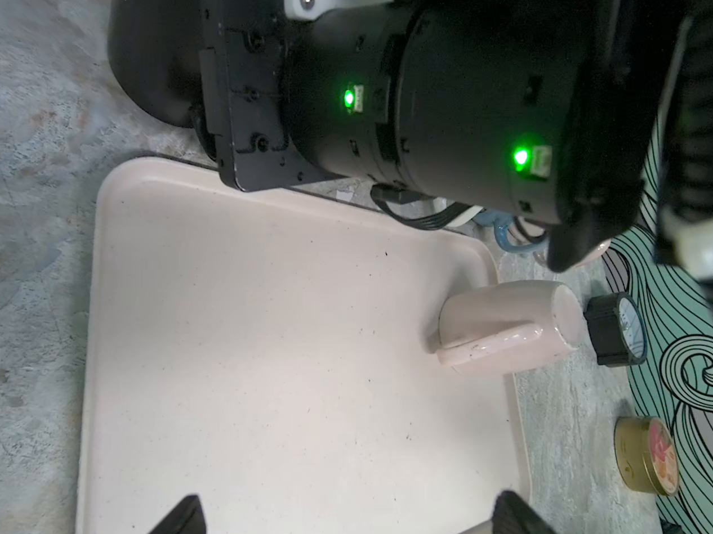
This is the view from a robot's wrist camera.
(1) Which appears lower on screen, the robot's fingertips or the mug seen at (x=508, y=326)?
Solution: The robot's fingertips.
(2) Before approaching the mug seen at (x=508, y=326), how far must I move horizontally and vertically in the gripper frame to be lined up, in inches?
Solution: Right by 5.3 inches / down by 2.9 inches.
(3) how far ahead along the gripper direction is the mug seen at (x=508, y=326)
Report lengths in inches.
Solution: 8.0 inches.
